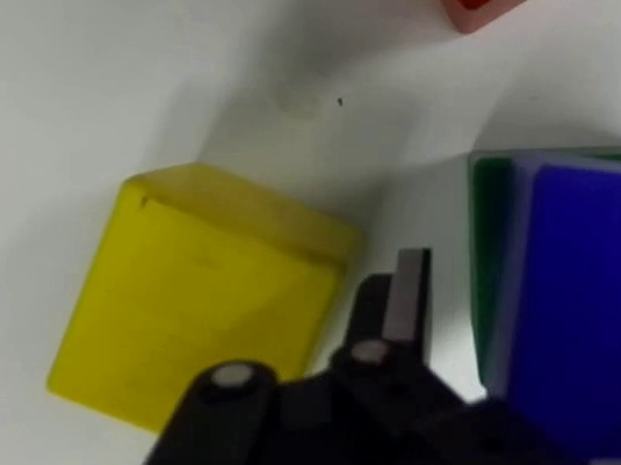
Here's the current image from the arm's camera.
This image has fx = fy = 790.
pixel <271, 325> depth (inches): 7
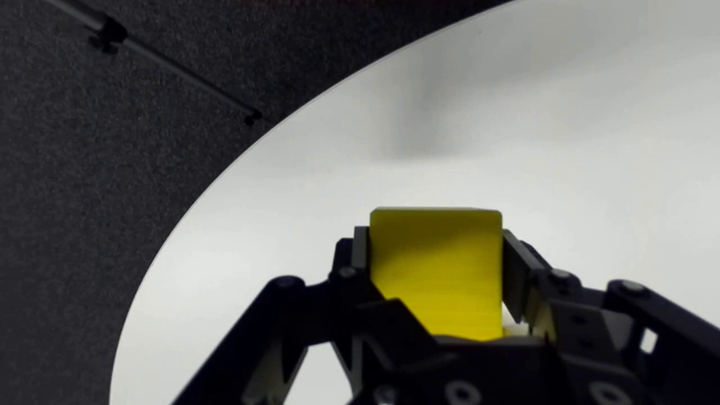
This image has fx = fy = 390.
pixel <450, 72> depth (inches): 10
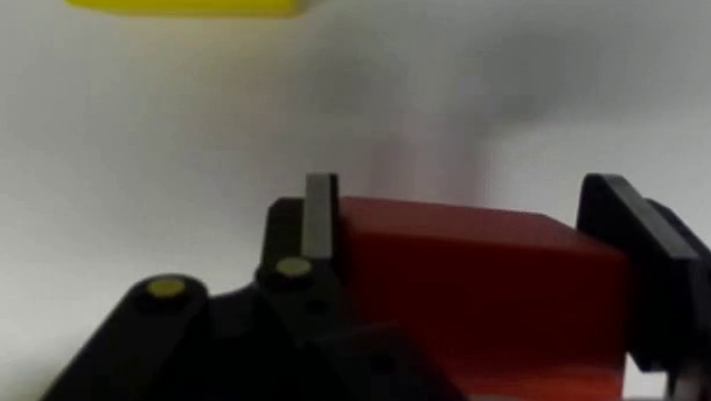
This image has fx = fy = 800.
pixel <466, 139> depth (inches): 9
